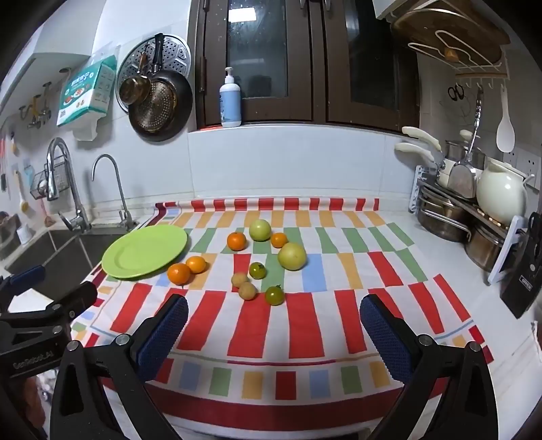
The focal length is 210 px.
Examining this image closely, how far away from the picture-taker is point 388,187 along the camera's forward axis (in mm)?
598

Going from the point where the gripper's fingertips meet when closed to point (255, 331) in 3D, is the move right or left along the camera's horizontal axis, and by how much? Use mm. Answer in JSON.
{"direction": "left", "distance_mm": 25}

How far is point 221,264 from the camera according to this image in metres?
0.387

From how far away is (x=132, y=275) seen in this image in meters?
0.320

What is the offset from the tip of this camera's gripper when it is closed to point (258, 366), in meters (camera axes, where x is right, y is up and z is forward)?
(-0.020, -0.121, 0.080)

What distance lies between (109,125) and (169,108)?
288 millimetres

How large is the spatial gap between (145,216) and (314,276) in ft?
1.941

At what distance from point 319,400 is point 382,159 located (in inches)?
24.90

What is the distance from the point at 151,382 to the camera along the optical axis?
17.1 cm

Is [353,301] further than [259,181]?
No

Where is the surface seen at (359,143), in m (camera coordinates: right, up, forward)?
(0.250, 0.263, 0.536)

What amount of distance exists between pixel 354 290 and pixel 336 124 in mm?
509

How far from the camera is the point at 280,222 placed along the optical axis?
0.546 metres

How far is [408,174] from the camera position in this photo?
1.880 feet

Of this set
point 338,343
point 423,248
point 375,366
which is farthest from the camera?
point 423,248

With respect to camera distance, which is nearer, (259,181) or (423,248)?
(423,248)

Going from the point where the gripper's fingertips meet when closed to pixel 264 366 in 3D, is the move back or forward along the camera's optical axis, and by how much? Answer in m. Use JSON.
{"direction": "forward", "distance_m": 0.080}

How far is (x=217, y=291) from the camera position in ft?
1.065

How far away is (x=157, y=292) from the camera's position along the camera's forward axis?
0.312m

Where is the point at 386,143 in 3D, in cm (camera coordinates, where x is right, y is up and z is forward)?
(34.4, 27.5, 52.9)

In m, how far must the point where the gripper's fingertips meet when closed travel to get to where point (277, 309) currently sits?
0.180

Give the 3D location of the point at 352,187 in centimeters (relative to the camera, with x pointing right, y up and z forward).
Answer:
(24.3, 14.1, 60.4)

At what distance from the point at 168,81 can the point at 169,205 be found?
38.8cm

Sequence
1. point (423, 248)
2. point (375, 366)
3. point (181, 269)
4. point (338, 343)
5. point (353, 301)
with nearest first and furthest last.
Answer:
point (375, 366), point (338, 343), point (353, 301), point (181, 269), point (423, 248)

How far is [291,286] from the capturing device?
0.334m

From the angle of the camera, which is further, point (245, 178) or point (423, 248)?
point (245, 178)

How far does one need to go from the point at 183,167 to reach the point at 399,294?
2.105ft
